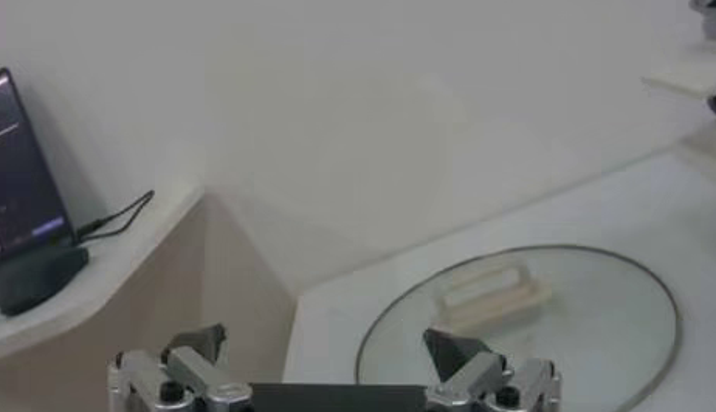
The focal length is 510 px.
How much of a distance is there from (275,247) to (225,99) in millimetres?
215

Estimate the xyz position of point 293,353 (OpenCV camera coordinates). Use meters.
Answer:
(-0.075, 0.169, 0.578)

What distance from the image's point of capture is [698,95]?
30.7 cm

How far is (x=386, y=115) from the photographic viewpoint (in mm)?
657

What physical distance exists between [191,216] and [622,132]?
57.3 cm

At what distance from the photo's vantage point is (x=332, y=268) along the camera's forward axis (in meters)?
0.730

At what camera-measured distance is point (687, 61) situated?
343 mm

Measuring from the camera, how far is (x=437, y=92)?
2.128 feet

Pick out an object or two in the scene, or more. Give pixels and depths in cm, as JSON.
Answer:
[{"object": "cover", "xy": [518, 330], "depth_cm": 47.0}]

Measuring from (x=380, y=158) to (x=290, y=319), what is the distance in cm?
27.9

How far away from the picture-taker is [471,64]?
0.638 metres

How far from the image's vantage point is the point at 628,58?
0.638 m

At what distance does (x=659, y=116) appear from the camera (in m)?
0.662

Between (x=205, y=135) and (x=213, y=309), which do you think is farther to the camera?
(x=213, y=309)

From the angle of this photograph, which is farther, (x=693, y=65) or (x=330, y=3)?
(x=330, y=3)

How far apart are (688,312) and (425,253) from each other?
0.312 m

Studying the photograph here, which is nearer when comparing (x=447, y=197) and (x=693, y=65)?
(x=693, y=65)

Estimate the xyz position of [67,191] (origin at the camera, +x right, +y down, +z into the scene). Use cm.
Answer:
(-41.5, -2.1, 68.7)
